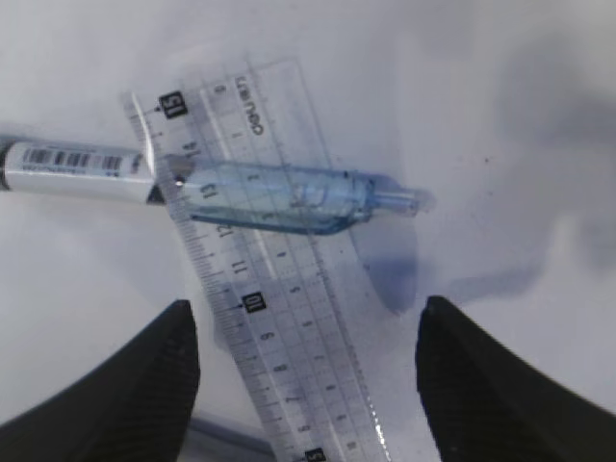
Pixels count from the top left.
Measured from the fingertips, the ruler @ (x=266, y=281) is 0.013 meters away.
